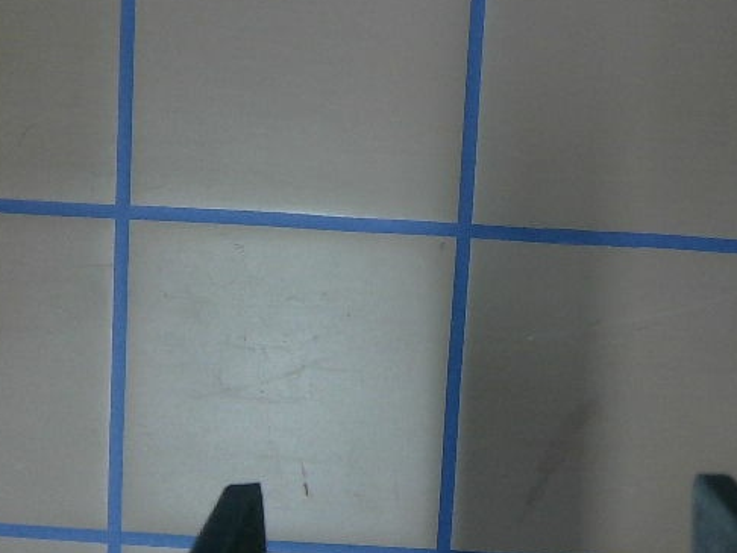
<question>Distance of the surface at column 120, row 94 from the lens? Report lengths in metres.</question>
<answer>0.495 metres</answer>
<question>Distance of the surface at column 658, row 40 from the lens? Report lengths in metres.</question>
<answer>0.458 metres</answer>
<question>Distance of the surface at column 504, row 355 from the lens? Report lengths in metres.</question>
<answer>0.498 metres</answer>
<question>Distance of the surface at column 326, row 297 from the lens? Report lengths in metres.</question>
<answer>0.503 metres</answer>
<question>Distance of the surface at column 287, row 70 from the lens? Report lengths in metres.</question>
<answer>0.483 metres</answer>
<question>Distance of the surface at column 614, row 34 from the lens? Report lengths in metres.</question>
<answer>0.461 metres</answer>
